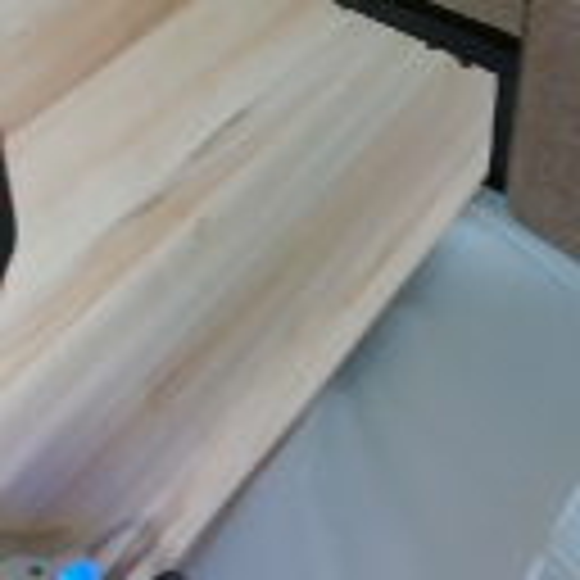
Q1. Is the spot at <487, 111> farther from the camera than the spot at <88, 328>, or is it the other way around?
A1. That would be the spot at <487, 111>.

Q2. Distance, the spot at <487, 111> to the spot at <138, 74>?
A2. About 0.528 m, straight-line.

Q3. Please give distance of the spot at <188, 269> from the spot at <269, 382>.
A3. roughly 0.165 m

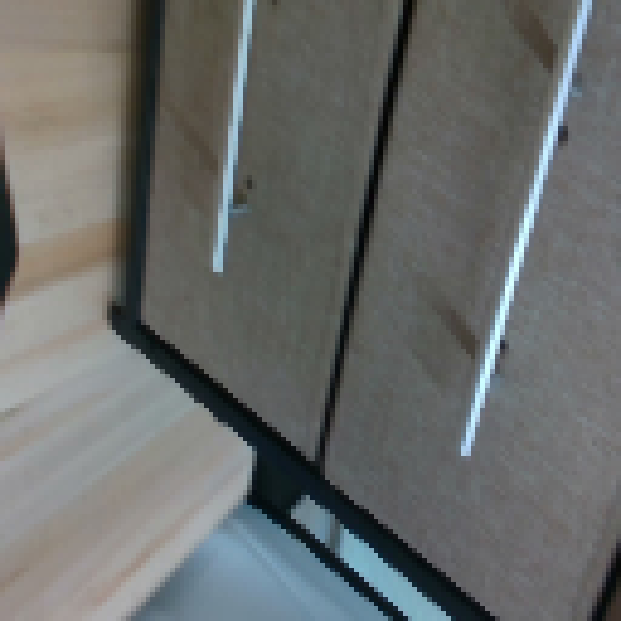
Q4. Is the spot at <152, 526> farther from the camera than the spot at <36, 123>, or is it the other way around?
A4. That would be the spot at <152, 526>.

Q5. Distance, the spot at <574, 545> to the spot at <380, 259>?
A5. About 0.185 m, straight-line.

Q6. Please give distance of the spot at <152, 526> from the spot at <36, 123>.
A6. roughly 0.421 m

